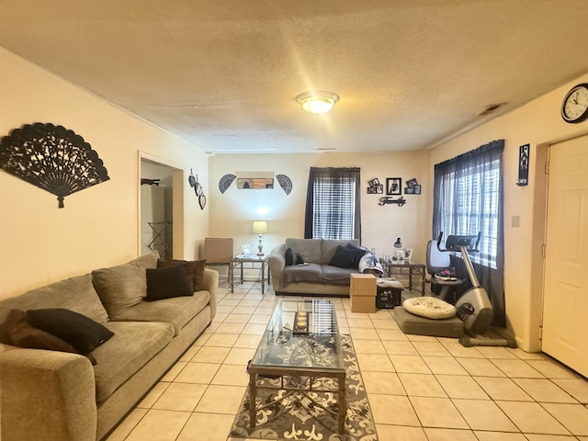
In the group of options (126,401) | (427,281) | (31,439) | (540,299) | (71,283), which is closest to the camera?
(31,439)

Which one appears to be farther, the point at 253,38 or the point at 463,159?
the point at 463,159

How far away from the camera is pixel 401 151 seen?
5371mm

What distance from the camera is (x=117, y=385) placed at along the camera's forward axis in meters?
1.75

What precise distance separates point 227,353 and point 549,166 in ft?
11.6

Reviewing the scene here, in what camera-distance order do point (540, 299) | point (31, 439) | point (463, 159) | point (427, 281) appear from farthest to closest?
point (427, 281) → point (463, 159) → point (540, 299) → point (31, 439)

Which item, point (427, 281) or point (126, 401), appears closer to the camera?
point (126, 401)

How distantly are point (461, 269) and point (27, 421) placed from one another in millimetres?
4578

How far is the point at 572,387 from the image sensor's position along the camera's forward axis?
2.31 meters

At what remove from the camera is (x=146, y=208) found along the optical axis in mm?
4914

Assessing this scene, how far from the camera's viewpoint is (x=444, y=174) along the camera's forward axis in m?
4.67

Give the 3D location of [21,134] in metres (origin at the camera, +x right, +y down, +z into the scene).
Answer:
(-1.93, -0.61, 2.07)

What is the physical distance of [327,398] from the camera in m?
2.13

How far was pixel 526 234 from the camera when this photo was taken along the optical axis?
286 cm

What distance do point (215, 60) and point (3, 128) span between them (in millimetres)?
1504

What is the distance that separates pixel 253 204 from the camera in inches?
225

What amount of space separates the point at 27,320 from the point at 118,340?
0.54 metres

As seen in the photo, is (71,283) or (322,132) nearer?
(71,283)

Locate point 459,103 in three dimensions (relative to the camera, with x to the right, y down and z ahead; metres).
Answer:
(1.65, -1.17, 2.91)

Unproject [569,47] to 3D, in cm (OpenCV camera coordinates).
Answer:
(177, -111, 188)

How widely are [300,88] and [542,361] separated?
10.9 feet

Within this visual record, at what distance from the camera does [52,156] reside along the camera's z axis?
232 cm

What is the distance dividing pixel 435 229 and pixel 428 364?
2867 millimetres
